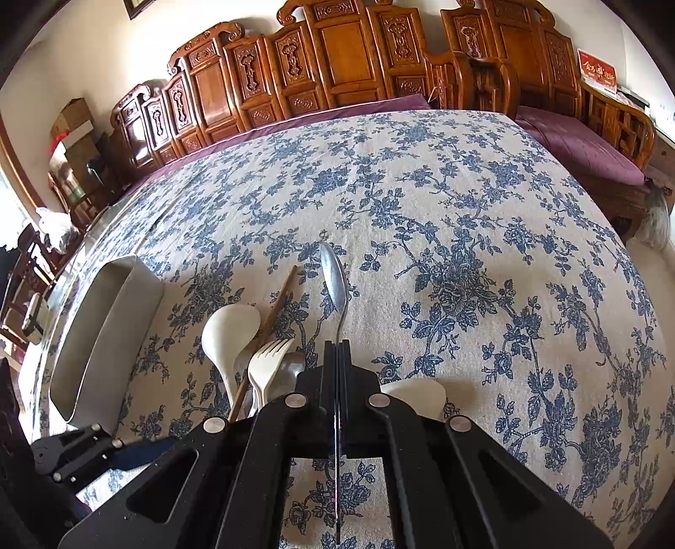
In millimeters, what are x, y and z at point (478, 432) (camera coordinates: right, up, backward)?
(43, -44, -60)

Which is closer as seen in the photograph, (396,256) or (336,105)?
(396,256)

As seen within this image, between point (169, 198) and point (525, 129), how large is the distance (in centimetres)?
93.4

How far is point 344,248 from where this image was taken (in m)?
0.231

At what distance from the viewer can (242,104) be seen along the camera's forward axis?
3.293 ft

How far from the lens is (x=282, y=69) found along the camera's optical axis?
871 millimetres

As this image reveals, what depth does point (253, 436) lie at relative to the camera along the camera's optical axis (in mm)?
61

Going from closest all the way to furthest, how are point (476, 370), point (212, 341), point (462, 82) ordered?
1. point (476, 370)
2. point (212, 341)
3. point (462, 82)

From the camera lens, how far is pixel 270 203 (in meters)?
0.313

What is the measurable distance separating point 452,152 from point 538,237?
0.186m

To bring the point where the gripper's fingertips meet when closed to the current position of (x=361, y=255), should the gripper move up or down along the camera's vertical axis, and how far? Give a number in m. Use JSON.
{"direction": "up", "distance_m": 0.062}

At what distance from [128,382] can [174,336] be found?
0.267 ft

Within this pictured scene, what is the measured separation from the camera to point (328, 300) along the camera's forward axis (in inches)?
7.88

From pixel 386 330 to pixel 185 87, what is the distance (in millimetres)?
1612

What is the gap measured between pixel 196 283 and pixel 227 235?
7.5 cm

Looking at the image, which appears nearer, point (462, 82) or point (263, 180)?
point (263, 180)

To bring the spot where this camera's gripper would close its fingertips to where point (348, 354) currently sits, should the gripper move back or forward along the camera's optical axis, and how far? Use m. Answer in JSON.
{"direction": "back", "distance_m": 0.021}

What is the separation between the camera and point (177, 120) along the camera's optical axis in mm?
1073

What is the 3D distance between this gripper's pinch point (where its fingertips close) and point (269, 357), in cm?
5.5

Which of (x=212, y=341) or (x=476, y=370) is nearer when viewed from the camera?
(x=476, y=370)

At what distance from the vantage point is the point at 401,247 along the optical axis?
0.713 ft

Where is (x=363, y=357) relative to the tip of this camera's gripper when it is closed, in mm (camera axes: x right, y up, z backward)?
(17, -11, -37)

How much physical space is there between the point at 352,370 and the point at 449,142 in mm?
377

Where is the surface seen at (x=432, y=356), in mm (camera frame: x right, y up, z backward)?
(62, -45, -155)

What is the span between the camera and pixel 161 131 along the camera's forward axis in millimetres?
1122

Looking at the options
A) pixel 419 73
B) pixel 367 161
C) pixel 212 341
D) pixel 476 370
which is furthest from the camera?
pixel 419 73

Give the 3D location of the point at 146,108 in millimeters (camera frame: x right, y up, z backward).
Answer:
(-1203, 1116, -1017)
